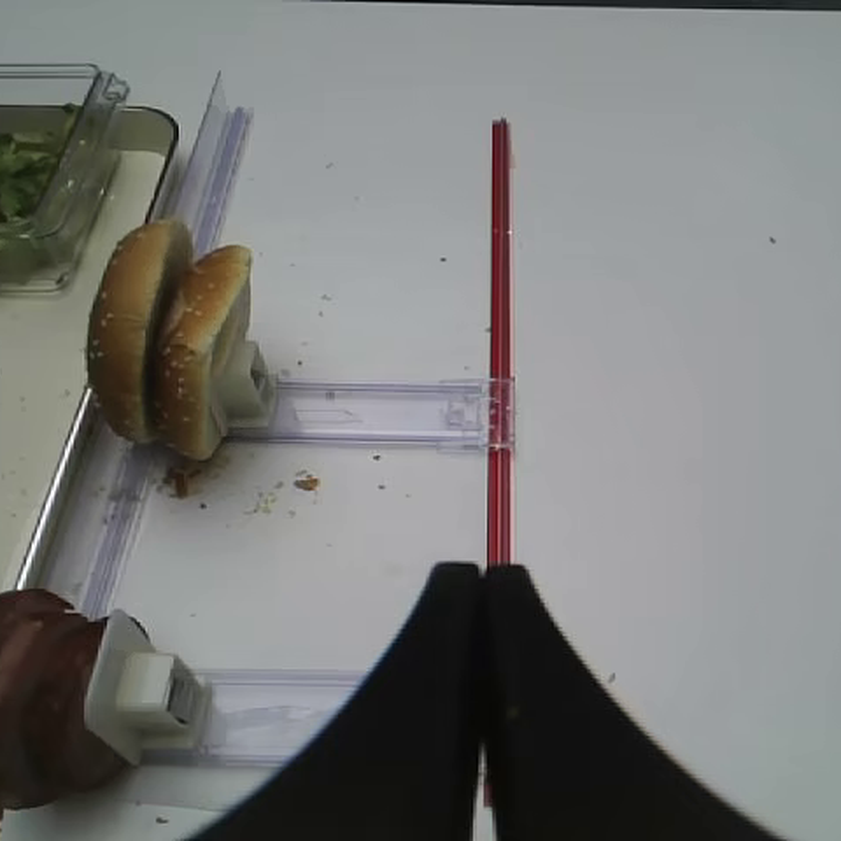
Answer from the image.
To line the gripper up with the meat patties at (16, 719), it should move 13 cm to the left and 11 cm down.
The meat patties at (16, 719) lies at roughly 25 cm from the camera.
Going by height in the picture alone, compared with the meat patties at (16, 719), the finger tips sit higher.
